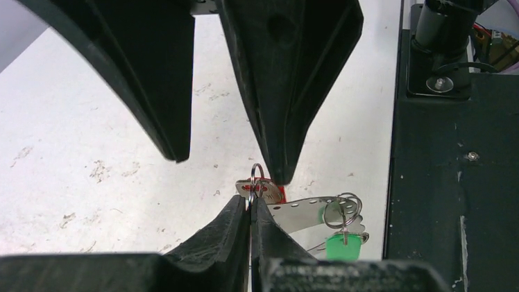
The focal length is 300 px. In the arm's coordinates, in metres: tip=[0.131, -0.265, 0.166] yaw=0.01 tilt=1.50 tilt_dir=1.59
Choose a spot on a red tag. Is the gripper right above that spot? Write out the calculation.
Red tag: pixel (277, 194)
Where the gripper would land: (280, 283)
Gap right in the image ≈ 0.013 m
Gap up in the image ≈ 0.008 m
Image right, in the arm's axes = (cos(yaw), sin(yaw)) = (cos(0.01), sin(0.01)) = (1.000, 0.010)
Image up, in the arm's axes = (-sin(yaw), cos(yaw)) = (-0.010, 1.000)
Move = gap right * image right + gap up * image up = 0.013 * (1.000, 0.010) + 0.008 * (-0.010, 1.000) = (0.013, 0.008) m
Target = tip + move = (0.131, -0.265) + (0.013, 0.008) = (0.144, -0.257) m
Length of the move = sqrt(0.013^2 + 0.008^2) = 0.015 m
Lined up (within 0.02 m)? 0.015 < 0.02, so yes
